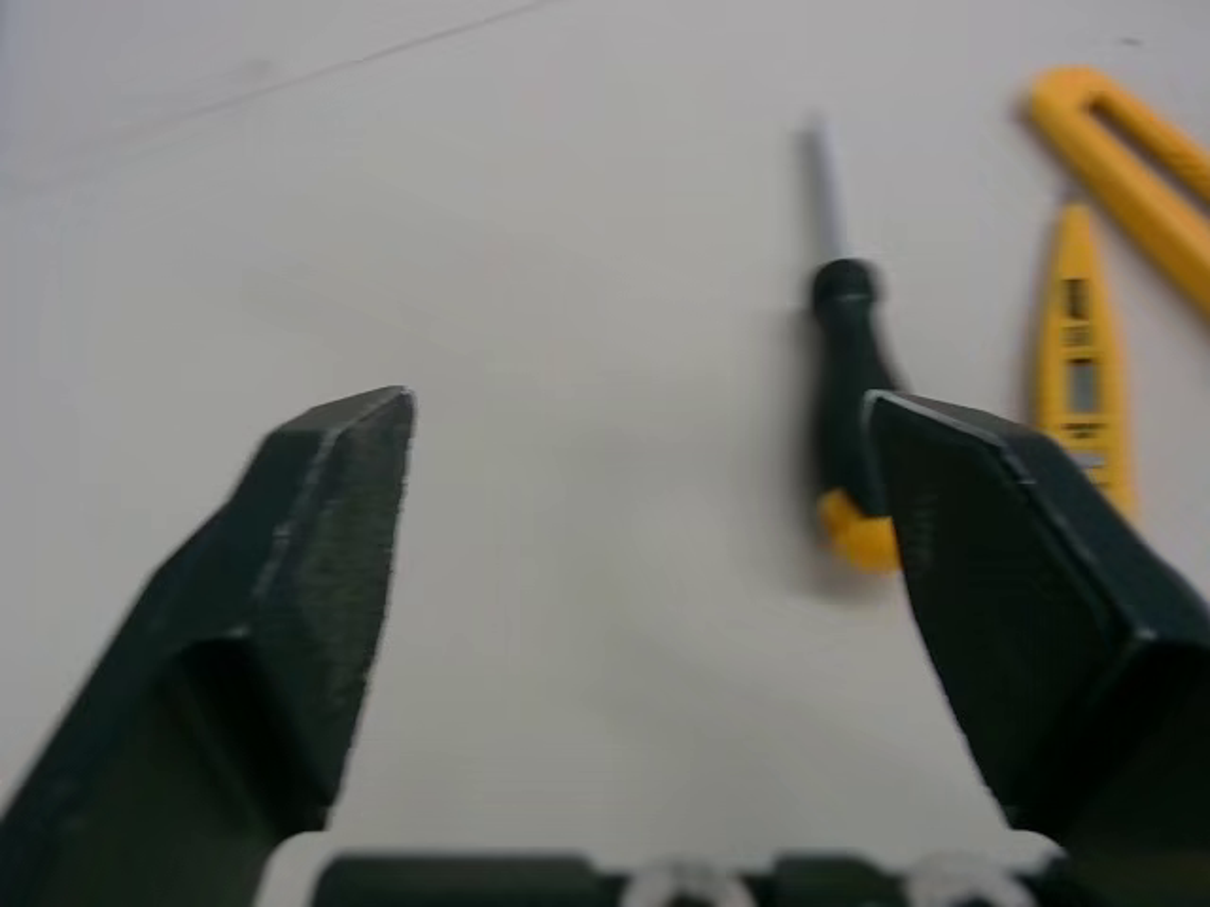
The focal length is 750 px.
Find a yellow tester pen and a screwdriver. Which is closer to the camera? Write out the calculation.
Yellow tester pen: pixel (1082, 373), depth ~ 19.5 cm
Screwdriver: pixel (838, 293), depth ~ 21.7 cm
Comparison: 19.5 < 21.7
Closer to the camera: yellow tester pen
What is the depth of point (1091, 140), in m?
0.238
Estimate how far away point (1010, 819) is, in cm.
6.9
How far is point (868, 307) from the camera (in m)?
0.214
